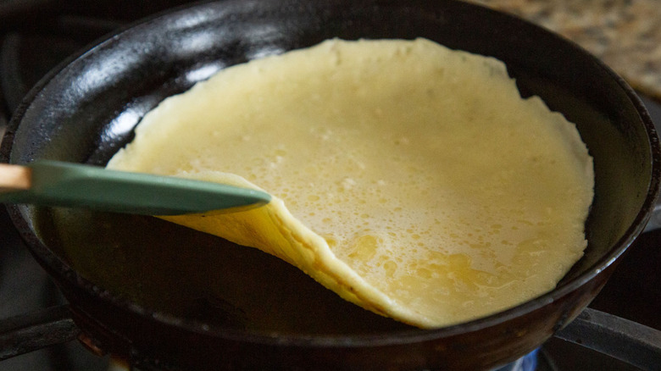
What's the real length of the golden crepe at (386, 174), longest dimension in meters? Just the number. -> 0.185
